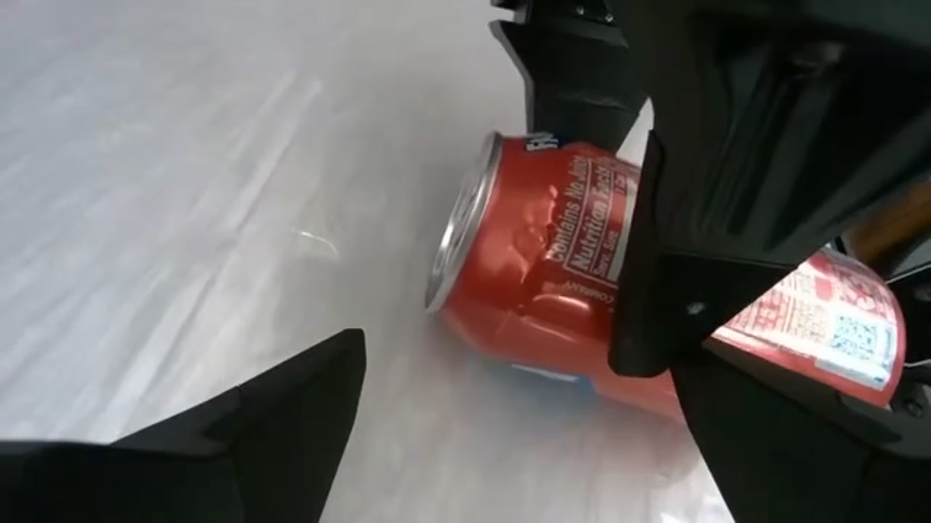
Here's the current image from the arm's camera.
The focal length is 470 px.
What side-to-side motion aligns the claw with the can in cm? Right 0.3 centimetres.
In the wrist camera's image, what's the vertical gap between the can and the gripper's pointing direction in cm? Up 2.0 centimetres.
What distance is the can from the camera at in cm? 10.6 centimetres.
